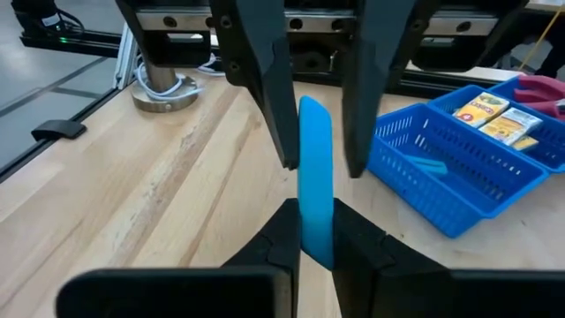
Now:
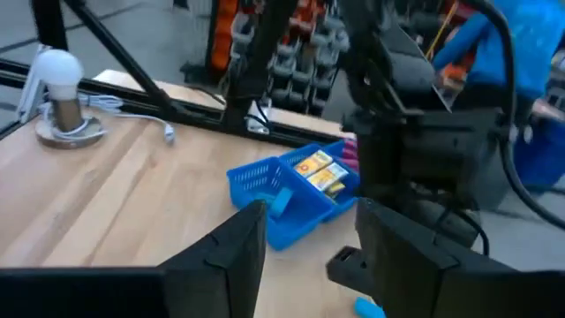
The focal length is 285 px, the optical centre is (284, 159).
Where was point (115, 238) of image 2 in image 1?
[224, 215]
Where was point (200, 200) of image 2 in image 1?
hidden
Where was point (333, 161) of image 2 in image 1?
[510, 105]
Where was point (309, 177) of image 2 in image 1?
[480, 130]
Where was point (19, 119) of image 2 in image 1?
[117, 86]
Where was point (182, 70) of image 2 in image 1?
hidden
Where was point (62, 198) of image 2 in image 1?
[160, 165]
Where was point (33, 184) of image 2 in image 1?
[131, 150]
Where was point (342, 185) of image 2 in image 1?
[534, 141]
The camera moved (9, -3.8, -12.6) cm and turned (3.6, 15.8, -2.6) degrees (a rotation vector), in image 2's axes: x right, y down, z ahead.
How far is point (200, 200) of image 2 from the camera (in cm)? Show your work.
Same point in image 1: hidden, so can't triangulate
Estimated depth: about 47.4 cm
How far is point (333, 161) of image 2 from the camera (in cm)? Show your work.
Same point in image 1: (510, 105)
Lens distortion: small
Corrected for the turn = (510, 105) rotated by (-3.6, -15.8, 2.6) degrees = (403, 137)
Shift in x = 403 - 333 = 70 px
Pixels from centre = 403 - 284 = 119 px
Depth = (focal length * move right - pixels from centre * move ahead) / shift = (285 * 9 - 119 * (-12.6)) / 70 = (2565 - (-1499.4)) / 70 = 4064.4 / 70 = 58.1 cm
